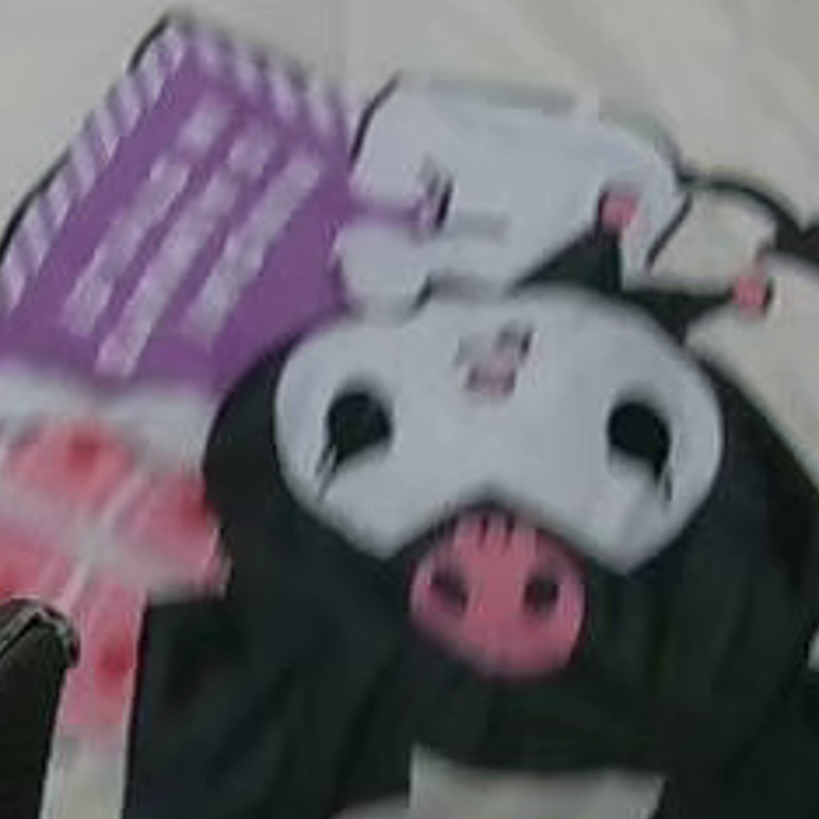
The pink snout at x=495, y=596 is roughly 1.6 in across.
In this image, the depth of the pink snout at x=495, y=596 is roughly 12.6 in.
